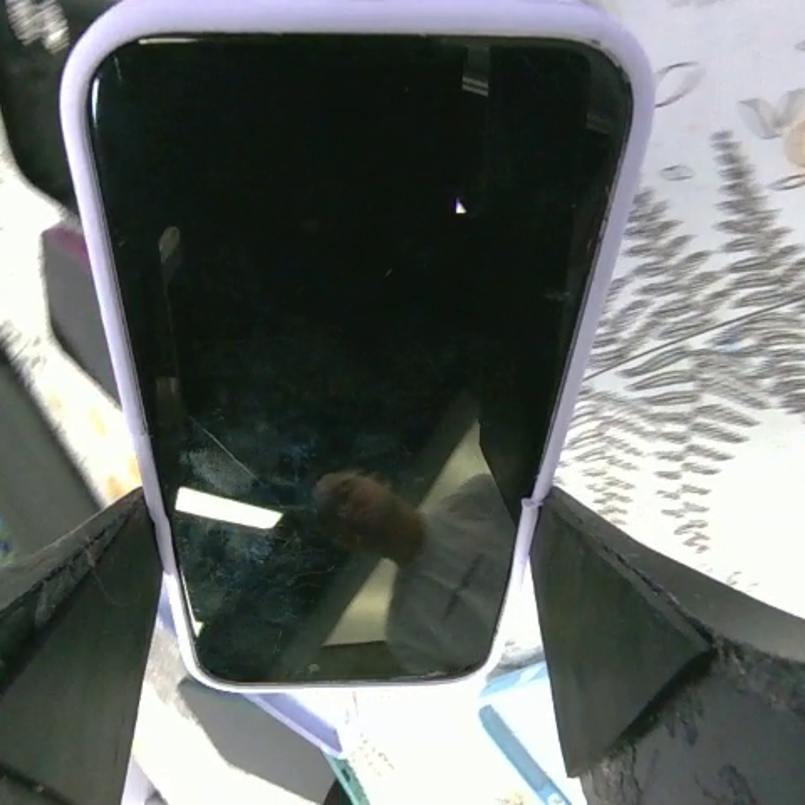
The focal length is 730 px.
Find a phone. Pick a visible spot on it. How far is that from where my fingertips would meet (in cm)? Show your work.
Where the fingertips would meet: at (346, 500), depth ≈ 14.9 cm
Phone: at (356, 163), depth ≈ 9.2 cm
Forward = object depth - fingertip depth = 9.2 - 14.9 = -5.7 cm
Right of the fingertips ≈ 0.2 cm
Down from the fingertips ≈ -5.0 cm
Total distance = √(forward² + right² + down²) = √((-5.7)² + 0.2² + (-5.0)²) = 7.6 cm
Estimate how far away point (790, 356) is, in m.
0.14
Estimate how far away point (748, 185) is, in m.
0.13
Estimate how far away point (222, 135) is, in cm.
9.0
